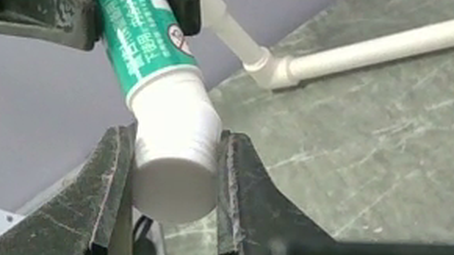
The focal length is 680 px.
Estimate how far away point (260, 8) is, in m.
0.830
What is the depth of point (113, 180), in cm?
11.1
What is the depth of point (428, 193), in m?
0.578
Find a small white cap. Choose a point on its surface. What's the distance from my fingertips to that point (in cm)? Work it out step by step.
Where the fingertips would meet: pixel (187, 146), depth ≈ 14.9 cm
Small white cap: pixel (176, 193), depth ≈ 13.6 cm
Ahead = object depth − fingertip depth = 13.6 − 14.9 = -1.3 cm
Right of the fingertips ≈ -0.2 cm
Down from the fingertips ≈ 0.8 cm
Straight-line distance = √(ahead² + right² + down²) = √((-1.3)² + (-0.2)² + 0.8²) = 1.5 cm
